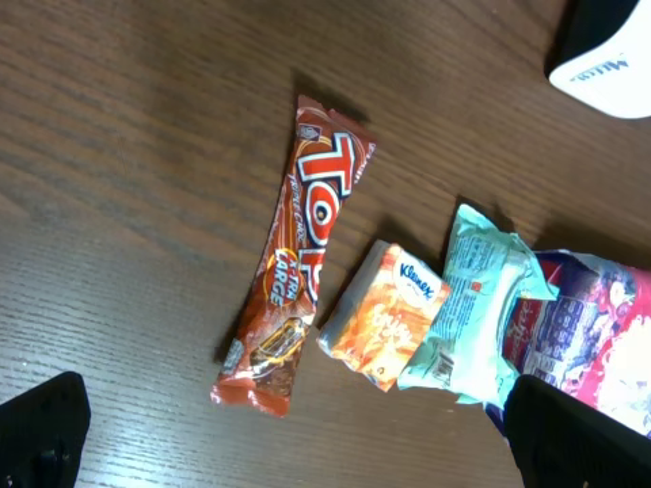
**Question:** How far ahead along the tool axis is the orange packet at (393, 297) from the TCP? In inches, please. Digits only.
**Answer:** 5.4

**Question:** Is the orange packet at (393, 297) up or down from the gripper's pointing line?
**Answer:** down

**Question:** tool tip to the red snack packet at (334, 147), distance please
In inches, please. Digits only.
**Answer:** 6.3

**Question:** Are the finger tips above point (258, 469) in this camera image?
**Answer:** yes

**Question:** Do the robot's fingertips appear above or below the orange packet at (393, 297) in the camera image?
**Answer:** below

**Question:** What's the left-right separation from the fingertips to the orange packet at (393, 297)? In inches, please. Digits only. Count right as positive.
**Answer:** 2.2

